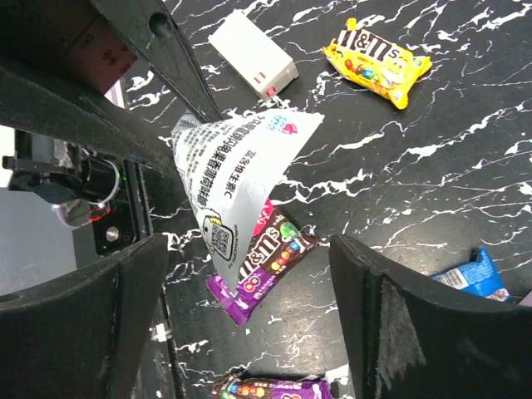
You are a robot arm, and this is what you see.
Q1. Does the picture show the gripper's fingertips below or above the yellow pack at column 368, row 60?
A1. below

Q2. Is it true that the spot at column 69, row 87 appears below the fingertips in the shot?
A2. no

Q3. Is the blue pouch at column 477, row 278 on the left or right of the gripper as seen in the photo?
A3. right

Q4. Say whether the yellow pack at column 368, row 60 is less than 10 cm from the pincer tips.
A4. no

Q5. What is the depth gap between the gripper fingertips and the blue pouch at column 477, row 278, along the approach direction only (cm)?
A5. around 4 cm

